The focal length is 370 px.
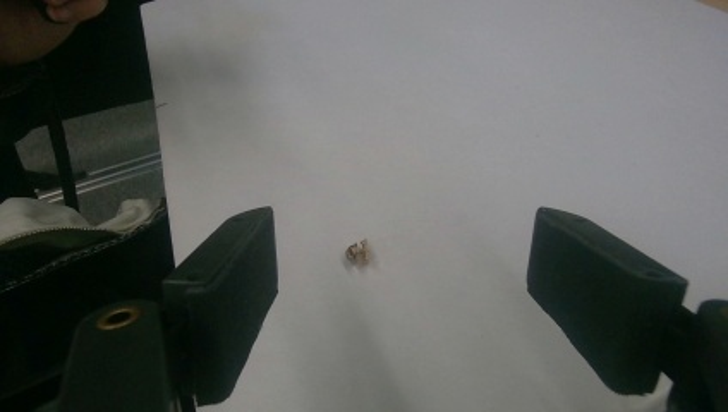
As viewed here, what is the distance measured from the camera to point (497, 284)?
18.4 cm

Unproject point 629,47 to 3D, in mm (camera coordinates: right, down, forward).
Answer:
(228, -136, 317)

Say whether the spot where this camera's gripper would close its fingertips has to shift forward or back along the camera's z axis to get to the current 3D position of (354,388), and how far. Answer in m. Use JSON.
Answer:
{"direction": "forward", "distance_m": 0.045}

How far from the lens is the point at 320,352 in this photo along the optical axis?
0.17 meters

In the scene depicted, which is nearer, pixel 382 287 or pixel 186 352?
pixel 186 352

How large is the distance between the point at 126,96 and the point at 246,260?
5.100ft

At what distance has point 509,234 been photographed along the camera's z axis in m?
0.20

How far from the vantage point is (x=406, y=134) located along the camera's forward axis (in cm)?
25.8

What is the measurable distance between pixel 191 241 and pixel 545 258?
0.18 m

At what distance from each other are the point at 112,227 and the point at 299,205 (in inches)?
7.21

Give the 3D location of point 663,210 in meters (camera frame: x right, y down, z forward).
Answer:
(0.169, 0.003, 0.208)

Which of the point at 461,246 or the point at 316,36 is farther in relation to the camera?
the point at 316,36

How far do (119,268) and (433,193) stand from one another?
222 mm

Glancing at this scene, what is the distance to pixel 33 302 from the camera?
8.70 inches

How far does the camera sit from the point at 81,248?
25.2 cm

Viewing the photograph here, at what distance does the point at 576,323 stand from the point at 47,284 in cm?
28.1

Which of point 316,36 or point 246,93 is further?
point 316,36

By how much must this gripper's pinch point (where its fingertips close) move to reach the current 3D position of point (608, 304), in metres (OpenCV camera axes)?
(0.039, 0.013, -0.039)

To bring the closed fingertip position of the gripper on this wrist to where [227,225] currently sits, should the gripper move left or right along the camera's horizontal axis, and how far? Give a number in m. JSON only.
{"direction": "left", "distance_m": 0.041}

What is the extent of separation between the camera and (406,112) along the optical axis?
0.899 feet

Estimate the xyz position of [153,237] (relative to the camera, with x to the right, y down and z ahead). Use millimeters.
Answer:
(-163, 25, 288)

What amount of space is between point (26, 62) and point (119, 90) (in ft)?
3.96

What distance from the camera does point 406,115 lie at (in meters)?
0.27

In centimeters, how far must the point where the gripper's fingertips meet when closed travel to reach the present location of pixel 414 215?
10.3

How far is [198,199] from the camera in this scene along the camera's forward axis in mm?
229

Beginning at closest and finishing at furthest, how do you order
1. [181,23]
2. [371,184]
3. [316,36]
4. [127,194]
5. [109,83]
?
[371,184]
[316,36]
[181,23]
[127,194]
[109,83]

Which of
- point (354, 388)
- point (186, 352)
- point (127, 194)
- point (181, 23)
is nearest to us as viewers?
point (186, 352)
